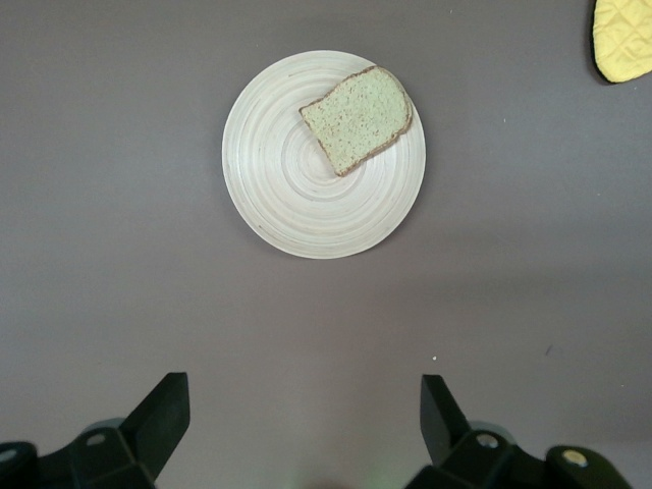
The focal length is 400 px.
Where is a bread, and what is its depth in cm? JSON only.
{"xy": [363, 114], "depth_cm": 57.1}
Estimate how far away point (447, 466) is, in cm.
9.7
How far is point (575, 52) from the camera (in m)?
0.586
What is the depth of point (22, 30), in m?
0.613
